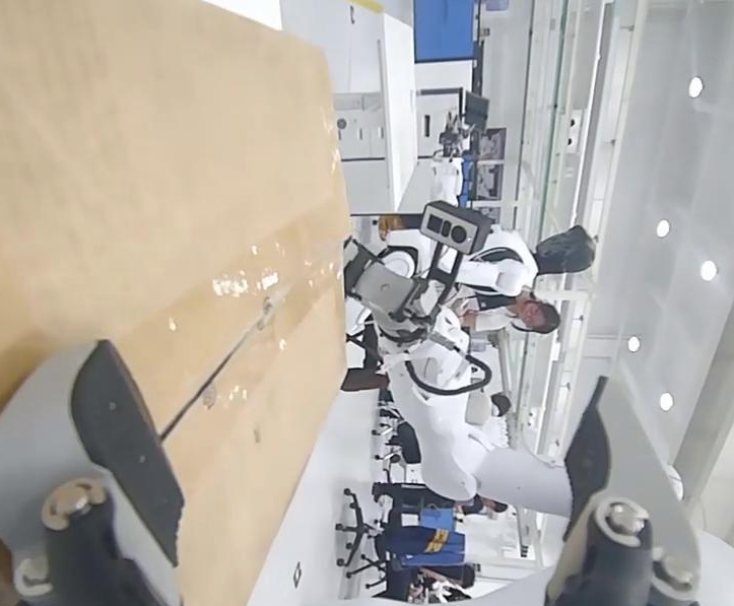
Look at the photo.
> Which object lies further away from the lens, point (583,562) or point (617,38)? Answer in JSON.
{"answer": "point (617,38)"}
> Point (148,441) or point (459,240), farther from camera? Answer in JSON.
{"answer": "point (459,240)"}
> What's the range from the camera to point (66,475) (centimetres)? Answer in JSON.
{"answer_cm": 7.7}
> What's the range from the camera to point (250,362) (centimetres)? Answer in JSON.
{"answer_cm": 21.5}
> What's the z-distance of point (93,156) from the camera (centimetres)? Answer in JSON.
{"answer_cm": 11.8}
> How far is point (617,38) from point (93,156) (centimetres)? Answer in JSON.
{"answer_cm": 700.5}
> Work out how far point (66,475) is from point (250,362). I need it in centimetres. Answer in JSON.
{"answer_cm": 13.8}
